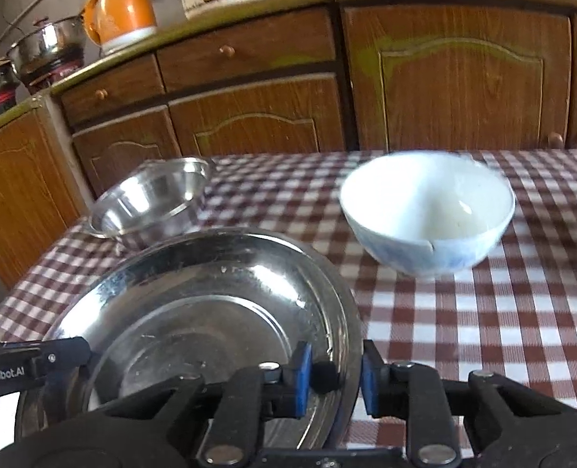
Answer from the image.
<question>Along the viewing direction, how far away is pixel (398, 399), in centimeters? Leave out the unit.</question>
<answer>8.5</answer>
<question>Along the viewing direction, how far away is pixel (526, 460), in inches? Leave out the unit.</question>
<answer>1.6</answer>
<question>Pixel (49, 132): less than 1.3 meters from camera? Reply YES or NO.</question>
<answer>YES</answer>
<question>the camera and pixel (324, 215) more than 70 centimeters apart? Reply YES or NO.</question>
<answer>NO</answer>
